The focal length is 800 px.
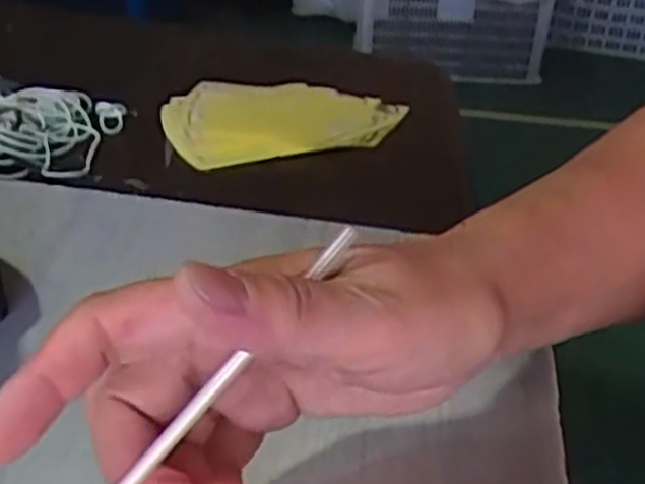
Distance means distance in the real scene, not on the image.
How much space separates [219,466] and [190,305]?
10.2 cm

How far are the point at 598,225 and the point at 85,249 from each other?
262 millimetres

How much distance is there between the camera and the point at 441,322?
0.705ft

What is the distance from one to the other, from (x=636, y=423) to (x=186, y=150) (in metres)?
0.330

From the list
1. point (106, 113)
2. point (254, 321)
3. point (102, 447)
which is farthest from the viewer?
point (106, 113)

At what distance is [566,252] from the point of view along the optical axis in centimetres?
27.2

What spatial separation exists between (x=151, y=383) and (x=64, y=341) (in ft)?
0.101

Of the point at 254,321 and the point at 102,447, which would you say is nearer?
the point at 254,321

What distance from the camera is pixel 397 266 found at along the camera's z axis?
22.0 centimetres

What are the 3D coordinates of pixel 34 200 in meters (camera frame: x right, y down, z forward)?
(-0.166, -0.024, 0.461)

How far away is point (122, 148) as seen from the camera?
1.744 feet

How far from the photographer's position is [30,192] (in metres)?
0.470

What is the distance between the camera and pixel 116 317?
216mm

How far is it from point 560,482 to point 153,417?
152 millimetres

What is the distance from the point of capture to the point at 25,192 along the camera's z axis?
47.2 cm

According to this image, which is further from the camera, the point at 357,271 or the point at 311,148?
the point at 311,148

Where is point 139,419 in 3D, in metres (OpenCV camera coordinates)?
(-0.053, 0.051, 0.232)

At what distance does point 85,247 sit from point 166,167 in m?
0.095

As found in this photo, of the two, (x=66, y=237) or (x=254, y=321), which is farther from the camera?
(x=66, y=237)

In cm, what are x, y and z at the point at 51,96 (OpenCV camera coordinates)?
(-19.7, -10.6, 58.2)

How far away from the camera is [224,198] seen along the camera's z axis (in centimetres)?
53.3

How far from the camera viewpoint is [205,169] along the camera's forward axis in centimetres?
50.6

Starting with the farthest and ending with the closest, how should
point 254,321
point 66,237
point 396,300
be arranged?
point 66,237, point 396,300, point 254,321
